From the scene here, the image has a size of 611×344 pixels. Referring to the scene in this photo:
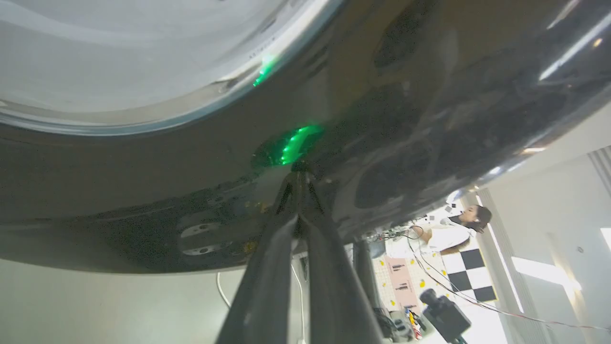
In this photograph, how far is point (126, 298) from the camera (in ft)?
1.645

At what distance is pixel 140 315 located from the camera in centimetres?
52.0

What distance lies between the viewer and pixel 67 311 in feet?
1.287

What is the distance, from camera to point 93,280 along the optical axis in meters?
0.447

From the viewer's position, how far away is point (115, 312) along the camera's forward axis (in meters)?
0.470

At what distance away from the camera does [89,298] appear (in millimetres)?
433

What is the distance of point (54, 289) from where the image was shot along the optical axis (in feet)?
1.257
